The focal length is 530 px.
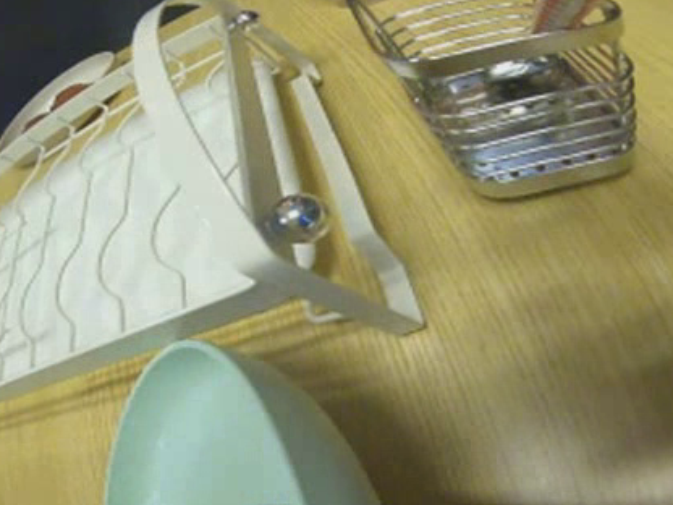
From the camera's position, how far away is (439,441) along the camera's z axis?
190mm

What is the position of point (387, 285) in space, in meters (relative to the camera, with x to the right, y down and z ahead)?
(0.022, 0.016, 0.226)

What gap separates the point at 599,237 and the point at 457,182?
71 millimetres

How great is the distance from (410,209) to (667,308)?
0.400 feet

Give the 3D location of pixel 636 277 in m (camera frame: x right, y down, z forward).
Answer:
(0.114, 0.006, 0.179)

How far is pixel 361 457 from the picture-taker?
0.202 m

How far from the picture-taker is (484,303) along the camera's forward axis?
0.205 m

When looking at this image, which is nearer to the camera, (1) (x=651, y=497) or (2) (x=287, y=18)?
(1) (x=651, y=497)

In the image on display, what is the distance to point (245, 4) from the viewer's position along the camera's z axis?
41.0cm

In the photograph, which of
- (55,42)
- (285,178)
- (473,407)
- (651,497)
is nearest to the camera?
(651,497)

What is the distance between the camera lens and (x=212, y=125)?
1.102ft

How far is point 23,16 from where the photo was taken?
55.3 cm

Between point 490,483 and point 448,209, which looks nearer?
point 490,483

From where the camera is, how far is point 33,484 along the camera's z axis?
28.7 centimetres

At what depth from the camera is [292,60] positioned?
0.313 meters

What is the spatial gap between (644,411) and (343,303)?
116 mm

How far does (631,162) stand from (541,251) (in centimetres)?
6.1

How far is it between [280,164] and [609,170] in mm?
159

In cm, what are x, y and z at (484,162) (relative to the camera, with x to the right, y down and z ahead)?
(5.9, -4.3, 20.6)

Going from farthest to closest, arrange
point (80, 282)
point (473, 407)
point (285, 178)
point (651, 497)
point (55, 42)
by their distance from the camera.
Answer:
point (55, 42) → point (80, 282) → point (285, 178) → point (473, 407) → point (651, 497)

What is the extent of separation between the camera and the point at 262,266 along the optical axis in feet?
0.447

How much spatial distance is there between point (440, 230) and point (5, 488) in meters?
0.364
